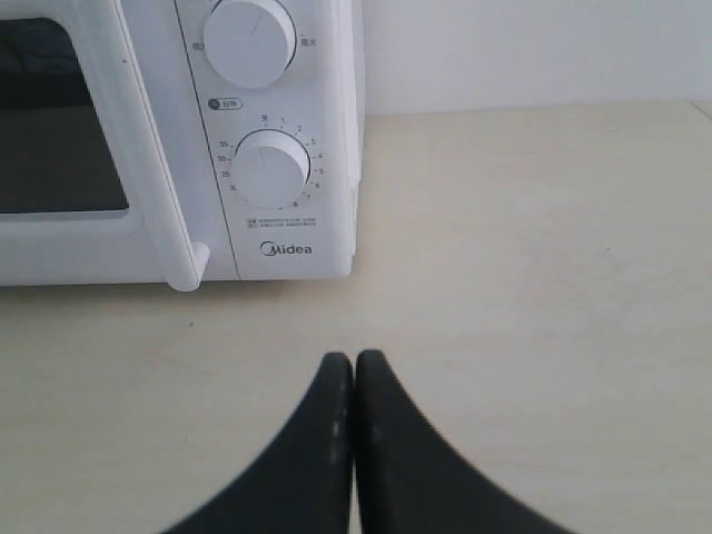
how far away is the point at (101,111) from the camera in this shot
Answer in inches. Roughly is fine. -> 11
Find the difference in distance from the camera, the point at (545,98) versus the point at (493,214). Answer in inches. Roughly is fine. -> 7
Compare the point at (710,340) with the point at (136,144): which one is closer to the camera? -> point at (136,144)
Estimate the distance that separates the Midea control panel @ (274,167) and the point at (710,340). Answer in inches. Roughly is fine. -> 11
